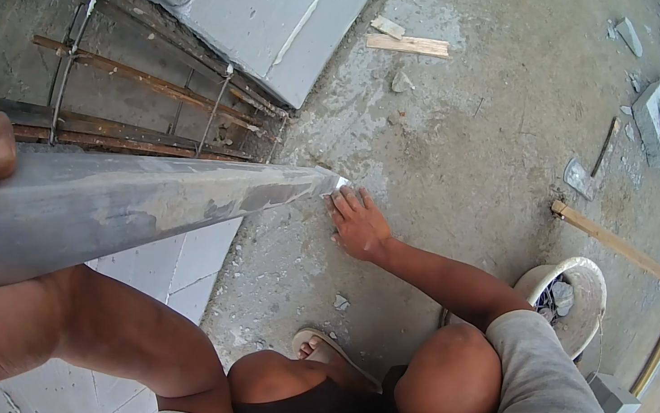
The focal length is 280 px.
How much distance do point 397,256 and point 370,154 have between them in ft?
0.760

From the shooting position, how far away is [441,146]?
0.529 meters

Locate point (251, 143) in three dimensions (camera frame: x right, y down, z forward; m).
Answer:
(-0.185, -0.145, 0.618)

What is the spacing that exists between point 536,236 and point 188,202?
0.659 metres

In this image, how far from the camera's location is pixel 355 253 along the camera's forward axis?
0.509 meters

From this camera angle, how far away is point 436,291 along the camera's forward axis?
0.380m

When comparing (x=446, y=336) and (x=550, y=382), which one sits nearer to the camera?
(x=550, y=382)

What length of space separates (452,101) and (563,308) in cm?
54.7

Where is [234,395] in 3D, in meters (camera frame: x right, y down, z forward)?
(-0.112, 0.219, 0.252)

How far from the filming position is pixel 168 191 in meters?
0.120

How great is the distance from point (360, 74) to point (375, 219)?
322 millimetres

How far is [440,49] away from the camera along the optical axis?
505mm

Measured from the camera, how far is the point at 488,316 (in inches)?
11.71

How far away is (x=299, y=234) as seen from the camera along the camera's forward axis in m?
0.612

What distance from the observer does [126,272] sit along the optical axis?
0.305 m

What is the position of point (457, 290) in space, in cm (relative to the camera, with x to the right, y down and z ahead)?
(17.6, 11.9, 34.5)

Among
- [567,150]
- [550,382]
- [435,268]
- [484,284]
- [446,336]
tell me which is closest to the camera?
[550,382]

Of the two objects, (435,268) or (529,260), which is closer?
(435,268)

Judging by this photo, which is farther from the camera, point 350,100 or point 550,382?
point 350,100

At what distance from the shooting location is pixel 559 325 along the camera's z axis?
0.433 meters

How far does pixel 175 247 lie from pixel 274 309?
0.315m

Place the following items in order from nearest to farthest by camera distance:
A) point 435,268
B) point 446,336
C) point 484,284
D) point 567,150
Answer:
point 446,336
point 484,284
point 435,268
point 567,150

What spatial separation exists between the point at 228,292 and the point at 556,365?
692 millimetres
